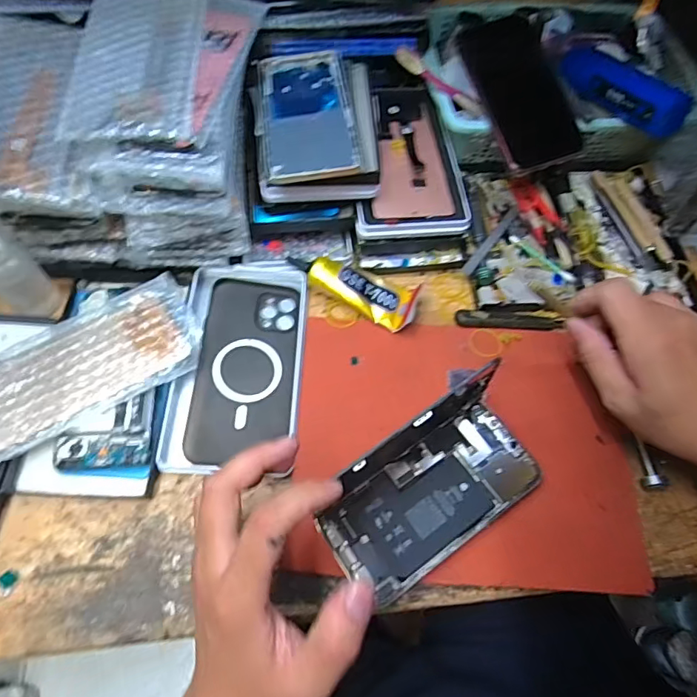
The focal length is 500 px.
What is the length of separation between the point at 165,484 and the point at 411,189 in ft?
1.052

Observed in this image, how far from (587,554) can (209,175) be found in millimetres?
376

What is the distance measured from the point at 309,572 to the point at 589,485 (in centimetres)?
21.7

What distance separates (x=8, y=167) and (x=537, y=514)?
0.449 metres

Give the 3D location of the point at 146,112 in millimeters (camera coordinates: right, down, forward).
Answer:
(-135, -158, 325)

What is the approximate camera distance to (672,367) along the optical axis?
30.4 centimetres

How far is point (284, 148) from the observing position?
40.1 centimetres

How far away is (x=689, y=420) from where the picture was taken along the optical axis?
0.305 meters

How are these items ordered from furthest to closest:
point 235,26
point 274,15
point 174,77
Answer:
1. point 274,15
2. point 235,26
3. point 174,77

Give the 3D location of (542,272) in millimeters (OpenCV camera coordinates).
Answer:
(177, -69, 459)

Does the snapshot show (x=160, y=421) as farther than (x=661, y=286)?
No

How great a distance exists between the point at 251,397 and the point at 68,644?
0.657 feet

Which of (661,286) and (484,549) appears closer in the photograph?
(484,549)

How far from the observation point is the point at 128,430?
1.201 feet

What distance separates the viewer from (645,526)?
36.8cm

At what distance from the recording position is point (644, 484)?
378mm

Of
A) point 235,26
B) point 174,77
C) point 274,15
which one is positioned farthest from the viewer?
point 274,15

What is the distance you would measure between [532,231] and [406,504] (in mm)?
285

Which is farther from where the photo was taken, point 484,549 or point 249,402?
point 249,402

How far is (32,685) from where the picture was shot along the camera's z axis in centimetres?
86.0

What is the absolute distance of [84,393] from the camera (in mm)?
364

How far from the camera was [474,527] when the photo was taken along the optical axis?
35.5cm

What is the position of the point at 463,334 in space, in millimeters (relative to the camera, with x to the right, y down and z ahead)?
(98, -12, 430)
